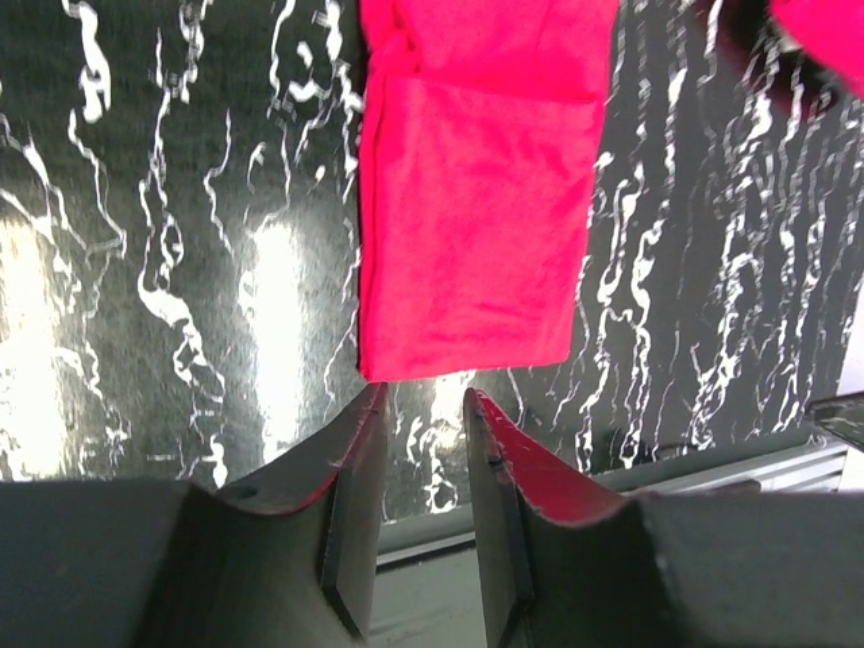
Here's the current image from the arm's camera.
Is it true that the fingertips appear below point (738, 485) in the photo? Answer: no
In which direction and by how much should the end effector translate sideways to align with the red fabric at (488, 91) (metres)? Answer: 0.035 metres right
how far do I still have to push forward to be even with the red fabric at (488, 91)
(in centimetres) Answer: approximately 25.7 centimetres
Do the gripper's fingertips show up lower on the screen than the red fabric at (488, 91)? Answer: yes
